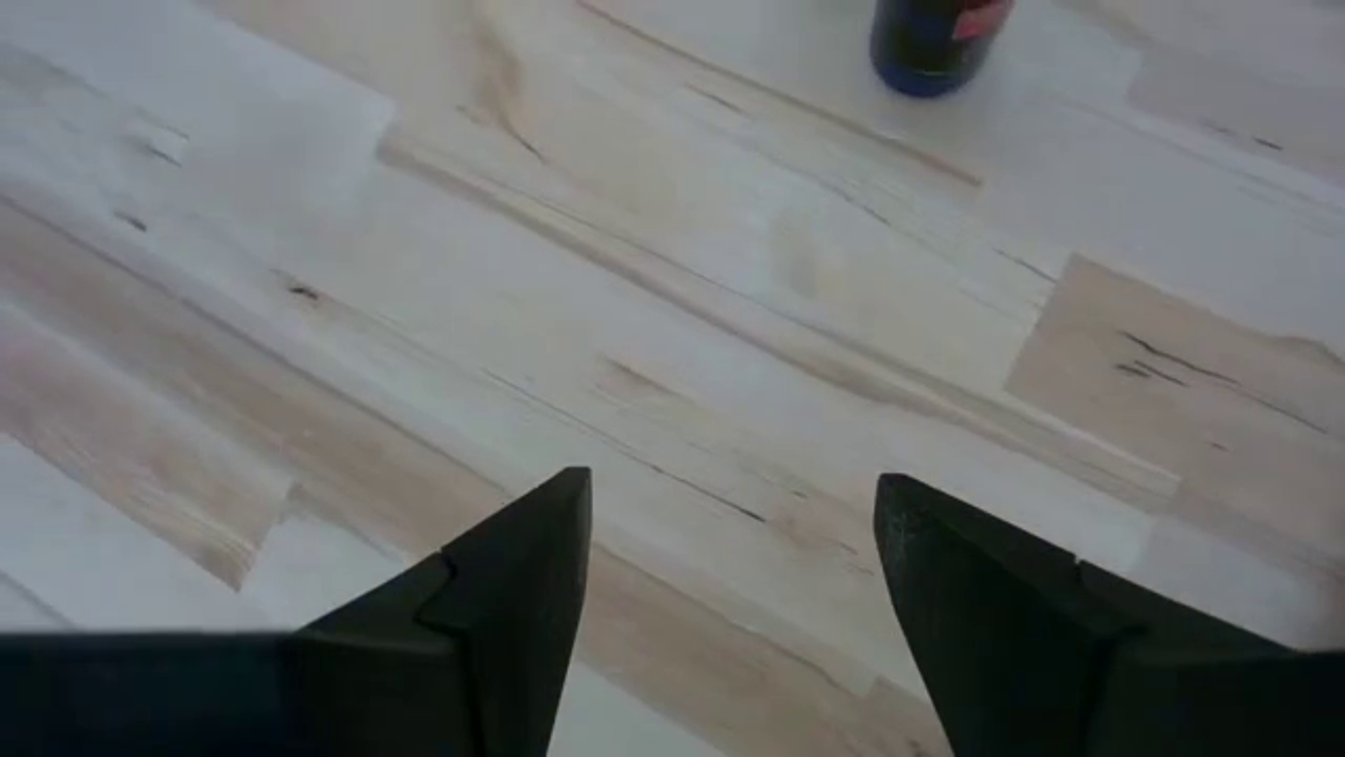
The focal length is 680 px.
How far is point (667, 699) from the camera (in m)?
0.205
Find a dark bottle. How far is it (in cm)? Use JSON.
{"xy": [938, 38], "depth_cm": 17.1}
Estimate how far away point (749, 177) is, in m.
0.210
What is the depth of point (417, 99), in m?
0.232
